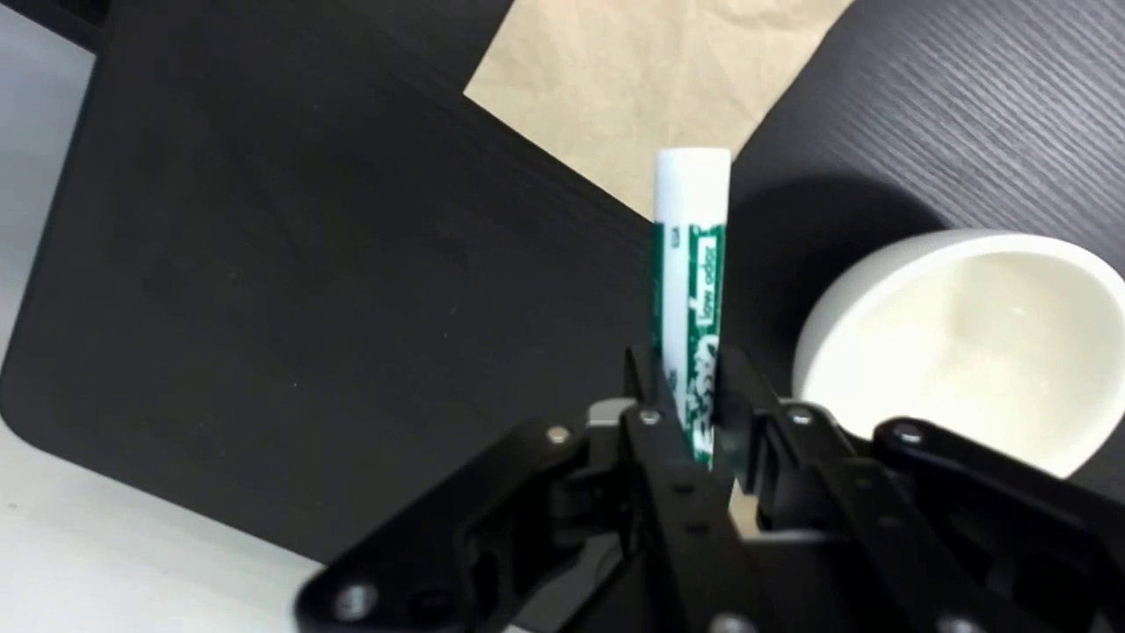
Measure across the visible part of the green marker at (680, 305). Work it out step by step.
True span ≈ 1.6 cm
Edge pixels: (652, 304), (720, 308)
Span in the image = √((720 − 652)² + (308 − 304)²) = 68 px
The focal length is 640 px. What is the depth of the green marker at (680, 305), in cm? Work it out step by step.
Depth = focal length × true span / span in the image = 640 × 1.6 / 68 = 15.1 cm
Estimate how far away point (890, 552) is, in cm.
8.3
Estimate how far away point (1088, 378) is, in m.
0.26
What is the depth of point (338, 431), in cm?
32.1
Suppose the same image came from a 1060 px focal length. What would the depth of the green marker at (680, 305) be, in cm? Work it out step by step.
Depth = focal length × true span / span in the image = 1060 × 1.6 / 68 = 24.9 cm
